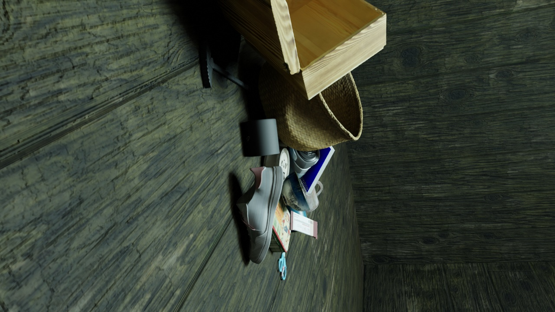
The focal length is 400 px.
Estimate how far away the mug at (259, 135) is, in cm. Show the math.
Opposite edges: (241, 137), (278, 137)
Actual size parallel to the image plane: about 9.3 cm
Size in the image = 278 - 241 = 37 px
Distance = focal length * actual size / size in the image = 400 * 9.3 / 37 = 100.5 cm
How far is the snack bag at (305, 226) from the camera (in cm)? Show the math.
Opposite edges: (291, 210), (317, 238)
Actual size parallel to the image plane: about 11.3 cm
Size in the image = sqrt((317 - 291)^2 + (238 - 210)^2) = 38 px
Distance = focal length * actual size / size in the image = 400 * 11.3 / 38 = 118.9 cm
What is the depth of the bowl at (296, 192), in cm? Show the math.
Opposite edges: (290, 173), (306, 211)
Actual size parallel to the image plane: about 11.2 cm
Size in the image = sqrt((306 - 290)^2 + (211 - 173)^2) = 41 px
Distance = focal length * actual size / size in the image = 400 * 11.2 / 41 = 109.3 cm
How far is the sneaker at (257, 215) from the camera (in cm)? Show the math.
Opposite edges: (275, 166), (254, 263)
Actual size parallel to the image plane: about 22.5 cm
Size in the image = sqrt((275 - 254)^2 + (263 - 166)^2) = 99 px
Distance = focal length * actual size / size in the image = 400 * 22.5 / 99 = 90.9 cm
